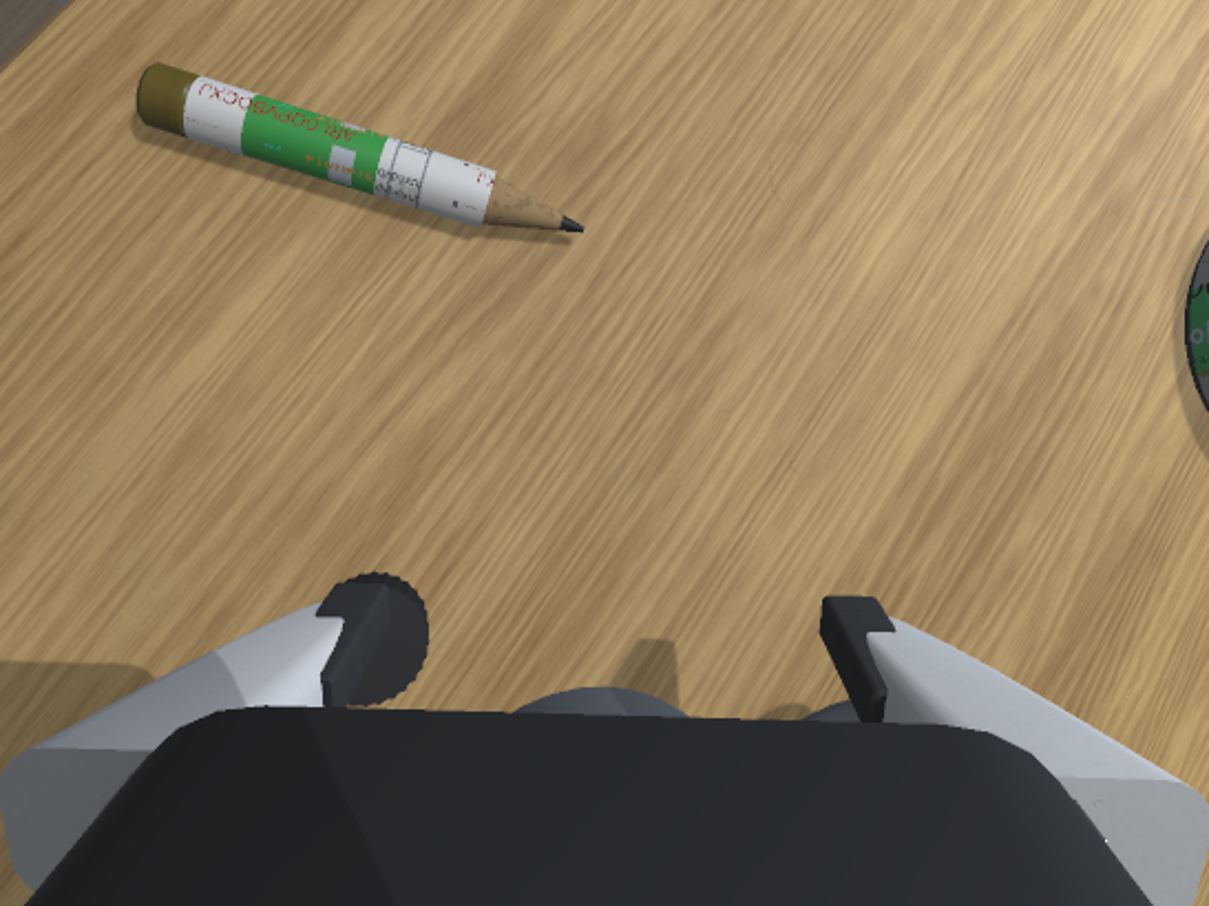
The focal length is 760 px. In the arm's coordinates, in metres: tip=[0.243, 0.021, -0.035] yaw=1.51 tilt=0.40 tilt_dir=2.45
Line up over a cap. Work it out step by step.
Cap: at (396, 644)
Spot straight below the gripper: (553, 561)
Offset right in the image ≈ -0.033 m
Offset up in the image ≈ -0.013 m
Image right, in the arm's axes = (cos(yaw), sin(yaw)) = (cos(1.51), sin(1.51)) = (0.061, 0.998)
Image up, in the arm's axes = (-sin(yaw), cos(yaw)) = (-0.998, 0.061)
Move = offset right × image right + offset up × image up = -0.033 × (0.061, 0.998) + (-0.013) × (-0.998, 0.061) = (0.011, -0.034) m
Goal = tip + move = (0.243, 0.021) + (0.011, -0.034) = (0.254, -0.013) m
Distance to move = √(0.011² + (-0.034)²) = 0.036 m
Lined up before moving (within 0.02 m)? 0.036 ≥ 0.02, so no
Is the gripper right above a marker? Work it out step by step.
Marker: at (334, 151)
Spot straight below the gripper: (553, 561)
Offset right in the image ≈ -0.049 m
Offset up in the image ≈ 0.084 m
Image right, in the arm's axes = (cos(yaw), sin(yaw)) = (cos(1.51), sin(1.51)) = (0.061, 0.998)
Image up, in the arm's axes = (-sin(yaw), cos(yaw)) = (-0.998, 0.061)
Move = offset right × image right + offset up × image up = -0.049 × (0.061, 0.998) + 0.084 × (-0.998, 0.061) = (-0.087, -0.044) m
Goal = tip + move = (0.243, 0.021) + (-0.087, -0.044) = (0.156, -0.023) m
Distance to move = √((-0.087)² + (-0.044)²) = 0.097 m
Lined up (within 0.02 m)? 0.097 ≥ 0.02, so no
